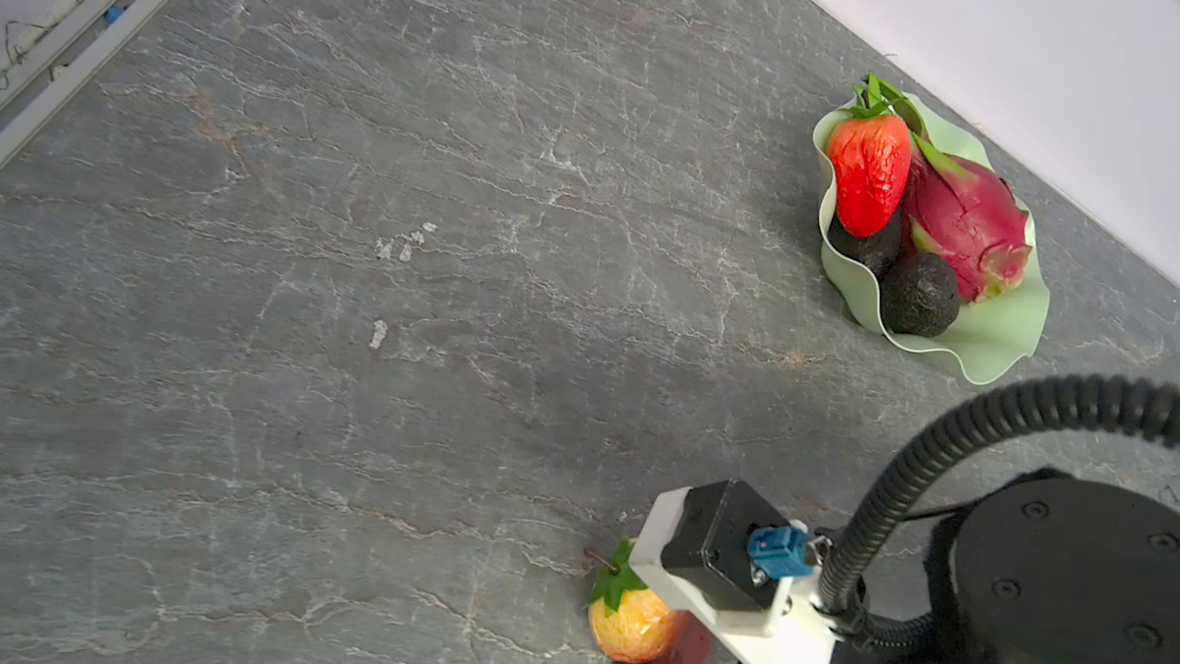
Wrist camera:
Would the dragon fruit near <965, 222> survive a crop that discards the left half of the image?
yes
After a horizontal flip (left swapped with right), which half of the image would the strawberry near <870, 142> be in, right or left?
left
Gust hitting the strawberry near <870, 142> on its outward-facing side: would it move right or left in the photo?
left
